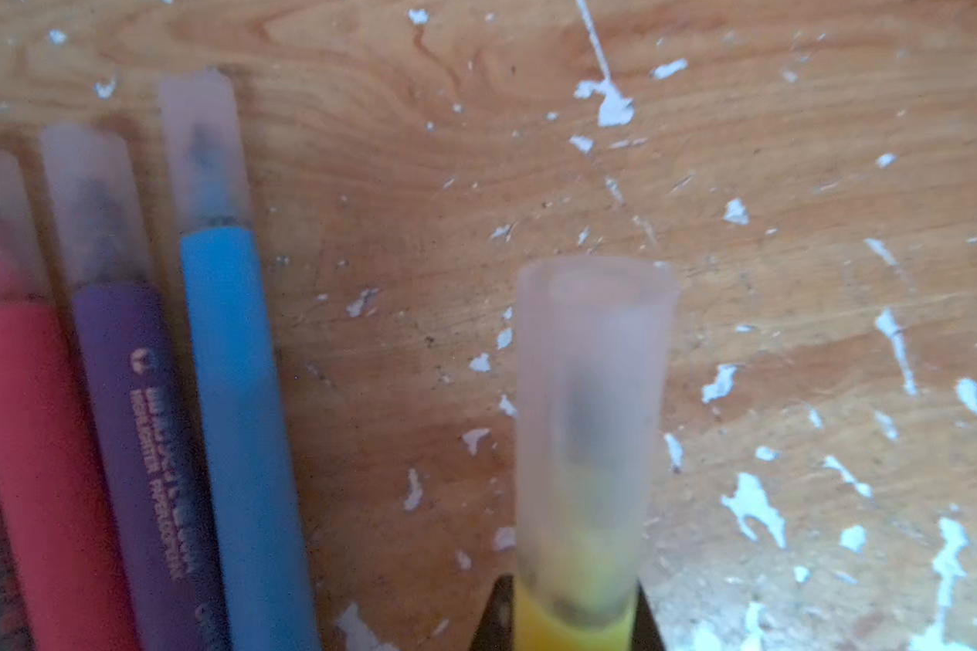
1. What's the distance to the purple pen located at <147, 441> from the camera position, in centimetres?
10.8 cm
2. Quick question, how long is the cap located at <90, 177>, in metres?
0.036 m
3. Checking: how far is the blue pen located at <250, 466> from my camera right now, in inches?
4.3 in
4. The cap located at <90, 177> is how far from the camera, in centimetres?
11.5 cm
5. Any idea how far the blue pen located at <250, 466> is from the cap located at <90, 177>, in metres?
0.071 m
